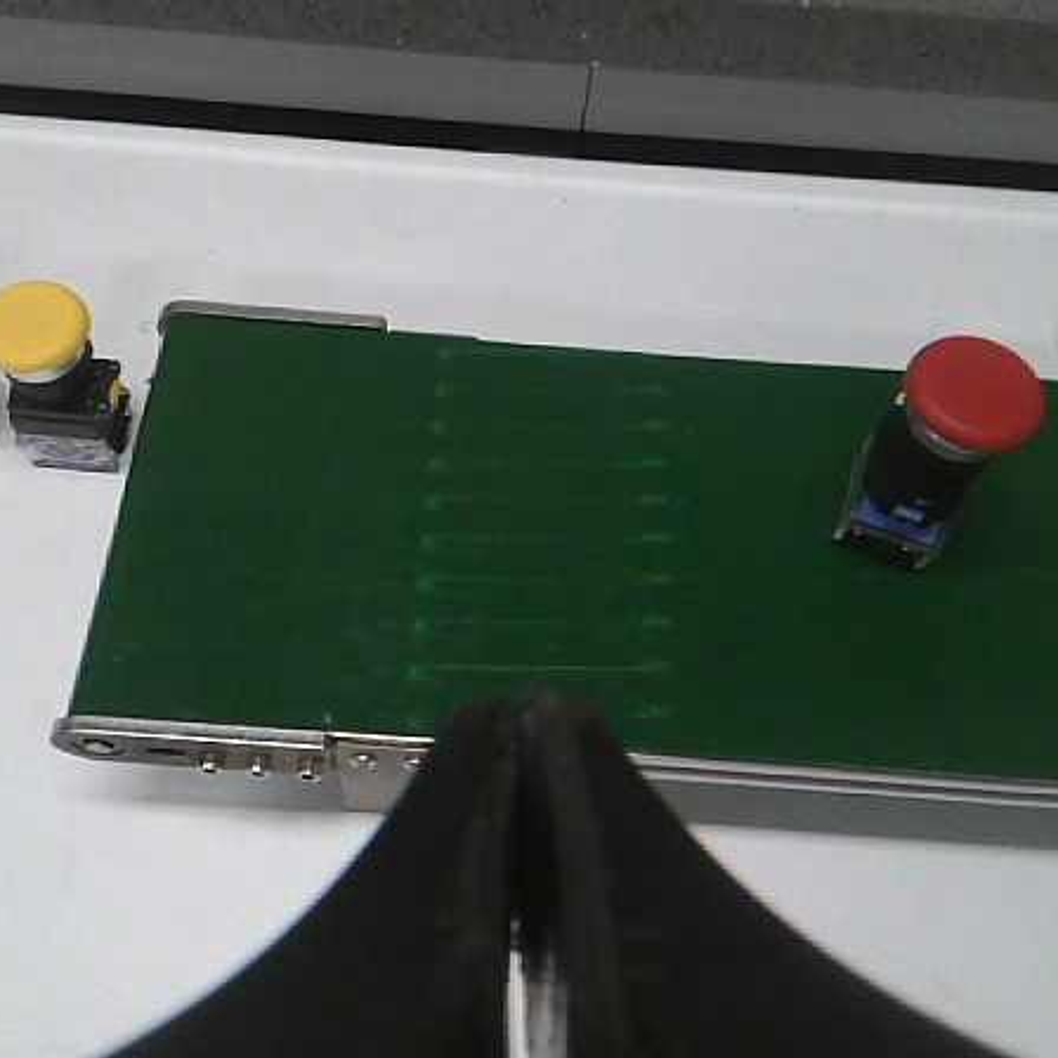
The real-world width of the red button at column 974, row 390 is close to 3.9cm.
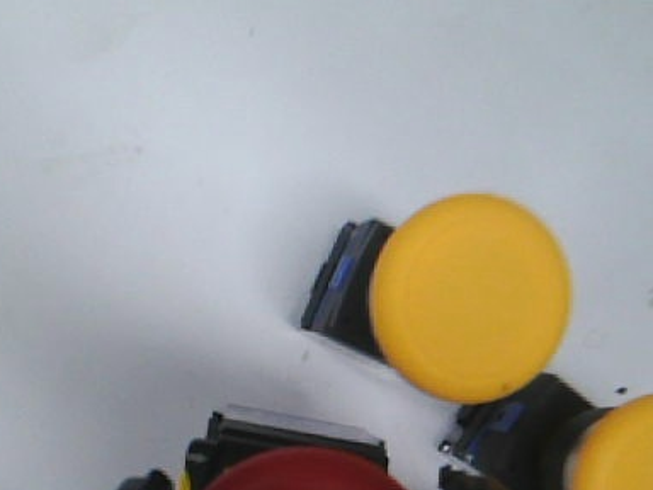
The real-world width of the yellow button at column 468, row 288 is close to 3.8cm.
